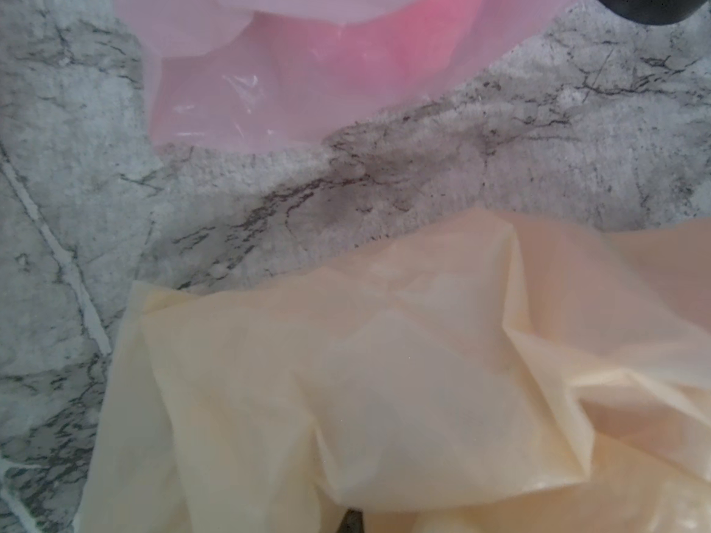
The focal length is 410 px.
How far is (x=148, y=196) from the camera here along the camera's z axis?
159 mm

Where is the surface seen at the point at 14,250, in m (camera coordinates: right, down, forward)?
(-0.114, -0.004, 0.153)

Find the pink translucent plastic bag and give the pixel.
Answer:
(307, 14)

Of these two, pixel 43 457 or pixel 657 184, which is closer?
pixel 43 457

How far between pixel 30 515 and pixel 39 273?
2.87 inches

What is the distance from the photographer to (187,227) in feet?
0.517

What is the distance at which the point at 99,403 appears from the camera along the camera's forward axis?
0.472ft

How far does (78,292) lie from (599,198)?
0.206m

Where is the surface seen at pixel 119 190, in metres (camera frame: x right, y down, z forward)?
(-0.084, -0.025, 0.159)

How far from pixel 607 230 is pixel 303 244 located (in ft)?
0.423

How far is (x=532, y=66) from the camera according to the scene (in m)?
0.181

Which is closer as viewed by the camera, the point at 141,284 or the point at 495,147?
the point at 141,284

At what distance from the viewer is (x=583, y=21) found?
18.8cm

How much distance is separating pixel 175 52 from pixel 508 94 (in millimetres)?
131

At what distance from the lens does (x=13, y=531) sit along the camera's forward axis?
0.135 meters

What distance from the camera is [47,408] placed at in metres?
0.143

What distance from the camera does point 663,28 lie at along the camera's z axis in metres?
0.191

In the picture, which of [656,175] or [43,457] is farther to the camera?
[656,175]
